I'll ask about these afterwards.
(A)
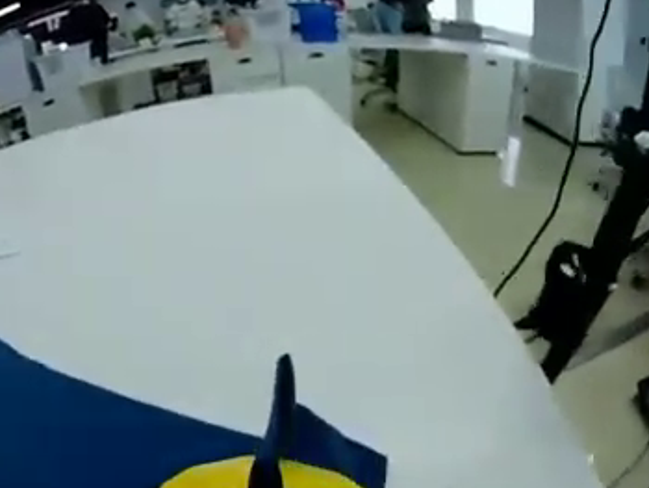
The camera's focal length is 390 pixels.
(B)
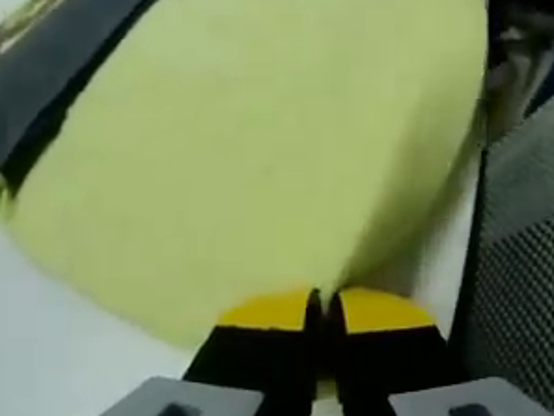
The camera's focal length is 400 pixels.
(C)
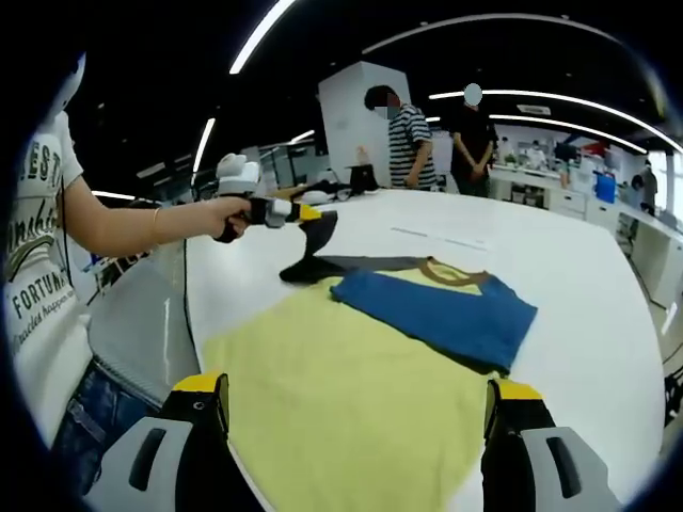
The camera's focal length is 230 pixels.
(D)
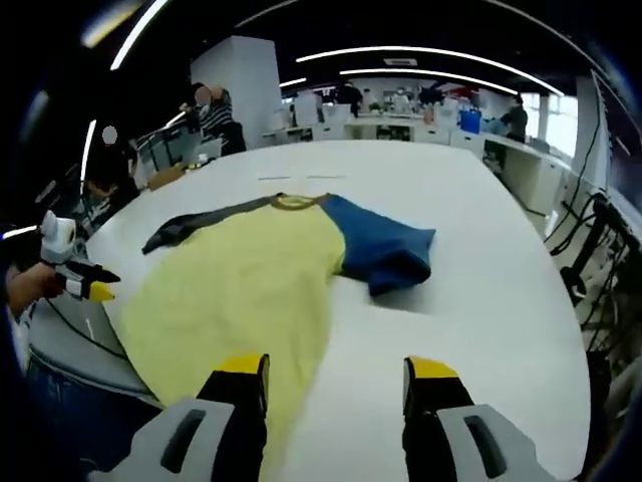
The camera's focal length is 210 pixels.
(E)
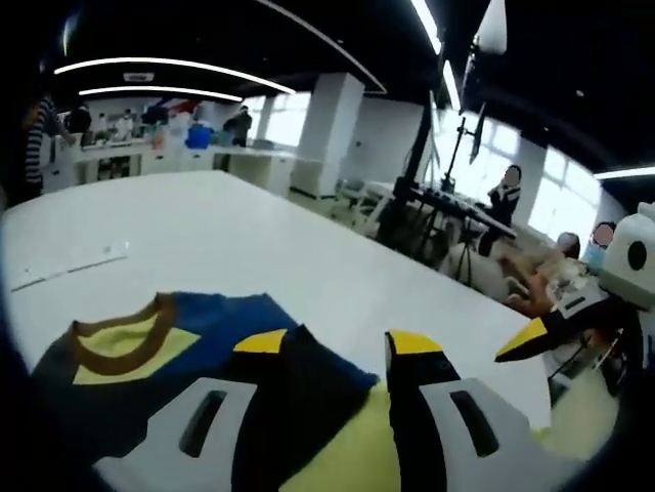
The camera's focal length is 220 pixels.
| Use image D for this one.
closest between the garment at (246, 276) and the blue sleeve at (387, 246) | The blue sleeve |
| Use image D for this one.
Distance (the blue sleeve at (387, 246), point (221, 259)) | 25 centimeters |
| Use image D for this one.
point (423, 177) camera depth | 46 centimeters |
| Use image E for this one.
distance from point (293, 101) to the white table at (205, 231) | 544 centimeters |
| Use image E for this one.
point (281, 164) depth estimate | 270 centimeters |
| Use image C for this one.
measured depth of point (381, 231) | 65 centimeters |
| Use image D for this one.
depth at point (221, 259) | 30 centimeters |
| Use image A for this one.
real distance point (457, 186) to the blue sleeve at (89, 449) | 229 centimeters |
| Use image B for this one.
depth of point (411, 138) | 17 centimeters |
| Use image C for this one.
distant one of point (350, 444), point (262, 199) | Point (262, 199) |
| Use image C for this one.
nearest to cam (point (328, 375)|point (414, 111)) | Point (328, 375) |
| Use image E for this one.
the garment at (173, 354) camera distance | 12 centimeters |
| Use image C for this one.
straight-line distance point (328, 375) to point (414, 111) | 167 centimeters |
